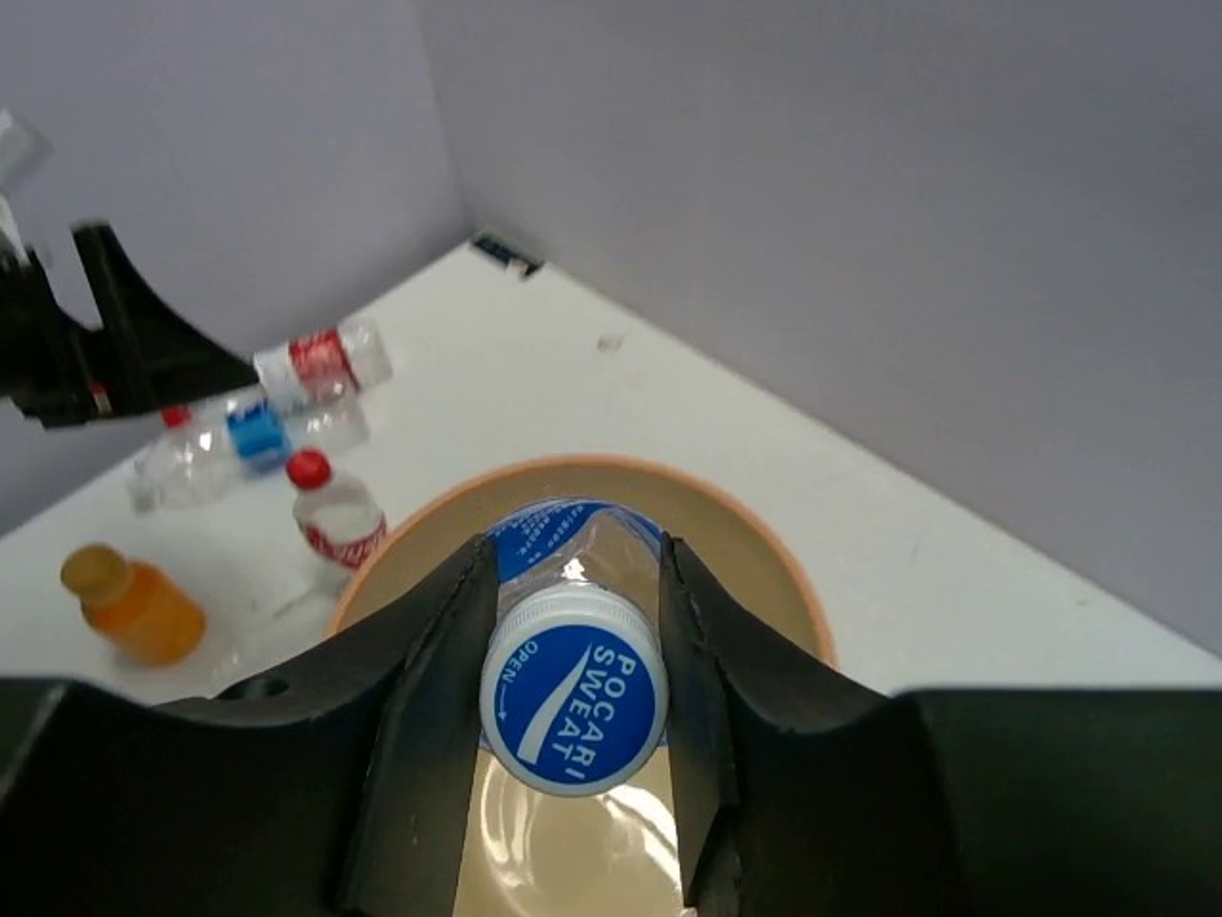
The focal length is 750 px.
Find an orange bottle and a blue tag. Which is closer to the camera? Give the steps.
Orange bottle: pixel (134, 606), depth ≈ 57.1 cm
Blue tag: pixel (575, 688), depth ≈ 11.5 cm
Compare the depths: 11.5 < 57.1
Closer to the camera: blue tag
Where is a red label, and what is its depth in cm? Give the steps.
Pixel: (316, 354)
Endpoints: (294, 371), (346, 353)
Span in the image = √((346 − 294)² + (371 − 353)²) = 55 px
True span ≈ 5.4 cm
Distance from the camera = focal length × true span / span in the image = 750 × 5.4 / 55 = 73.6 cm
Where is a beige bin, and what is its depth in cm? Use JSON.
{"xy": [545, 854], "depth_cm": 45.3}
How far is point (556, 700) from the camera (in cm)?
11.5
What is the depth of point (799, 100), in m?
0.542
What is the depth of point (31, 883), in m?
0.033
